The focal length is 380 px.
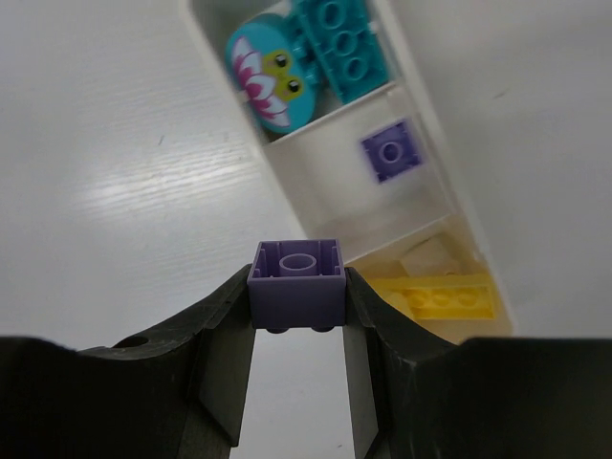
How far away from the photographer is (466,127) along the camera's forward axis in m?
0.262

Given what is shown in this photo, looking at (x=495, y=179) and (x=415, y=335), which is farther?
(x=495, y=179)

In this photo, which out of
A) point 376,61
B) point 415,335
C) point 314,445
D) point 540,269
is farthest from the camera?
point 314,445

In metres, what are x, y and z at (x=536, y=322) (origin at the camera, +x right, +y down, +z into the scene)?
(0.177, 0.076, 0.296)

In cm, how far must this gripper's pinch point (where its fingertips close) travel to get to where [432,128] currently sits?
11.5

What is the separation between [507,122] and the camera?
0.261m

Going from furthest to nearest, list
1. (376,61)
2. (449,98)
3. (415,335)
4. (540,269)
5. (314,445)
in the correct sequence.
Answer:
(314,445)
(540,269)
(449,98)
(376,61)
(415,335)

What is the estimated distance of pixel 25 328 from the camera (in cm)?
30.4

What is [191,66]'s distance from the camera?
0.838 feet

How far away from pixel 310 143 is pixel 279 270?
14.1 centimetres

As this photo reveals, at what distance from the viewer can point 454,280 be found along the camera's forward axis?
0.238 meters

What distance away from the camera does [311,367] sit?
308 millimetres

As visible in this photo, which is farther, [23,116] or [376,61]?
[23,116]

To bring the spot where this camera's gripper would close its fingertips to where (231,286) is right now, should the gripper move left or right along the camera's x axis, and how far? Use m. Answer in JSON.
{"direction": "left", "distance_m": 0.020}

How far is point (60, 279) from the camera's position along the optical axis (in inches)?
11.57

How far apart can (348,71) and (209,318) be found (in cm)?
17.9

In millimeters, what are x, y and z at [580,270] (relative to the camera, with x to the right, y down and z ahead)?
(204, 33, 285)

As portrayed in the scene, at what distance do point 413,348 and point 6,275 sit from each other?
0.345 meters

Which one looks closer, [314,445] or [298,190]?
[298,190]

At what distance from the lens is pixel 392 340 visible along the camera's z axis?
0.251ft

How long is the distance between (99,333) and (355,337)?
0.934 feet

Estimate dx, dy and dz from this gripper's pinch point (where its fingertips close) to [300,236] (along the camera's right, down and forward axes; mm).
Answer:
(-2, -13, 69)

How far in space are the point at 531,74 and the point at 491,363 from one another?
28.2 centimetres

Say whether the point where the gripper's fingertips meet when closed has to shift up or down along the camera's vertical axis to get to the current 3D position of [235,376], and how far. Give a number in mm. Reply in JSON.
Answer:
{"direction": "down", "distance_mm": 23}

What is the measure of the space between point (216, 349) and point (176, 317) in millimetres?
15

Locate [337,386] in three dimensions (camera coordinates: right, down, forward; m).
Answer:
(0.019, 0.134, 0.312)

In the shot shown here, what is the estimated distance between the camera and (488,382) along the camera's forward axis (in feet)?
0.104
